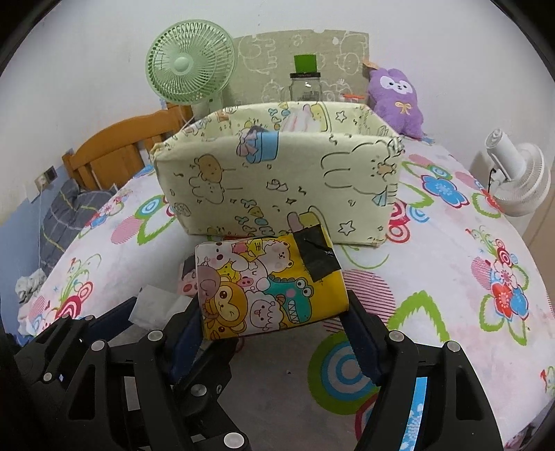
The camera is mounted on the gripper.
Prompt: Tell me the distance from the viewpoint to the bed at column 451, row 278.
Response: 137 mm

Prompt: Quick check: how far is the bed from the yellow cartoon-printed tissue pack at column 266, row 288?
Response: 162 mm

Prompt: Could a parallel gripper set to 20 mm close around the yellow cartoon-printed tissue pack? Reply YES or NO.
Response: NO

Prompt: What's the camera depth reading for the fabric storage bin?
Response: 144 mm

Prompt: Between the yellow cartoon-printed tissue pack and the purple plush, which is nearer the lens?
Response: The yellow cartoon-printed tissue pack

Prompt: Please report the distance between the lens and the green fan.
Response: 305 mm

